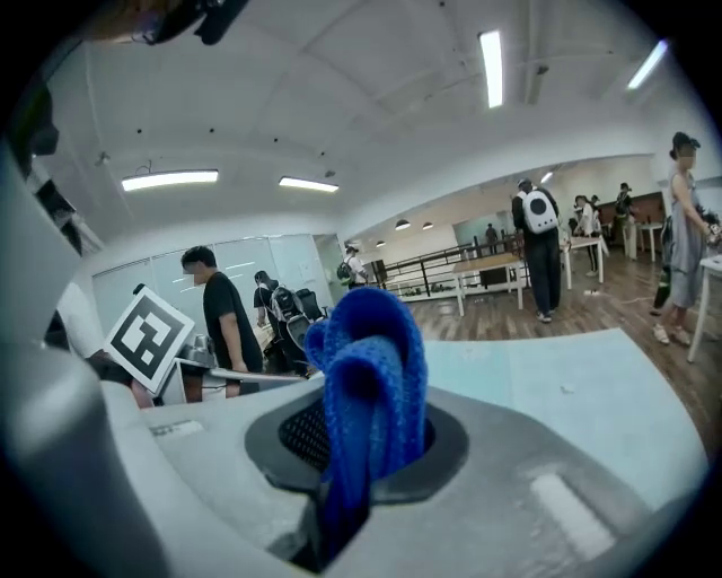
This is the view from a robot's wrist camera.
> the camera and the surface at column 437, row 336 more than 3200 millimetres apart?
no
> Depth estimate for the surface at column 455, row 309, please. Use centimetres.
Close to 274.8 centimetres.
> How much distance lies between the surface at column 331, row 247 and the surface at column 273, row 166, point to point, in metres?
About 2.339 metres apart.
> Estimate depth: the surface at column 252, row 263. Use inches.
110.5 inches, roughly.
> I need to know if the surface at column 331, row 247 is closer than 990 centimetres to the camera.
yes
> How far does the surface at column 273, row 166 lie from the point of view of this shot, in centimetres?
I'd say 257.2 centimetres.
